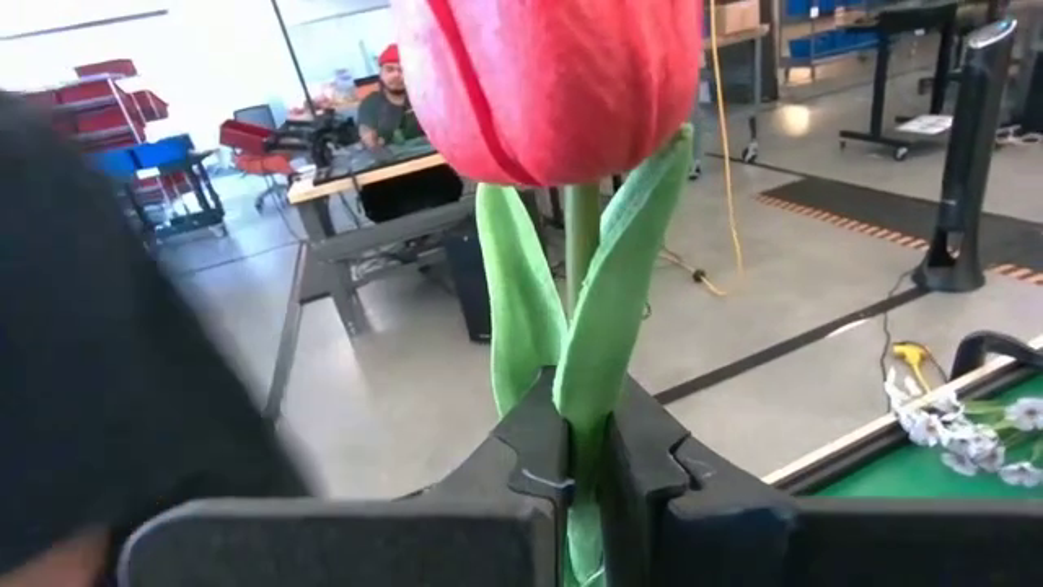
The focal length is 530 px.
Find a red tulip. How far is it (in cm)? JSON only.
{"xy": [551, 82], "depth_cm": 6.9}
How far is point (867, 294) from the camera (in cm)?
225.9
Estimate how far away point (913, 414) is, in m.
0.528
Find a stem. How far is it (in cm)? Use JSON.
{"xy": [580, 194], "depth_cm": 8.3}
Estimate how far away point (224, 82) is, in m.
4.349
